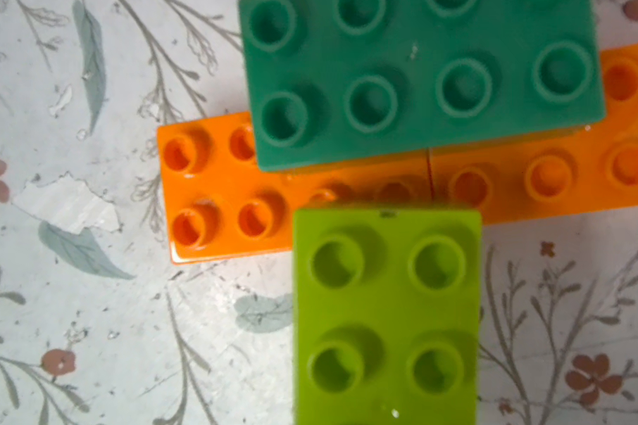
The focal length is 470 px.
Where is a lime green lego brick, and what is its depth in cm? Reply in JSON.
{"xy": [385, 267], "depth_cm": 8.1}
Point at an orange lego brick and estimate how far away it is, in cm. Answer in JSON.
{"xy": [230, 205], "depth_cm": 11.5}
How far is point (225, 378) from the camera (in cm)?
13.3
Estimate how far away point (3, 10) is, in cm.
14.0
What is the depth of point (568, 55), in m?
0.084
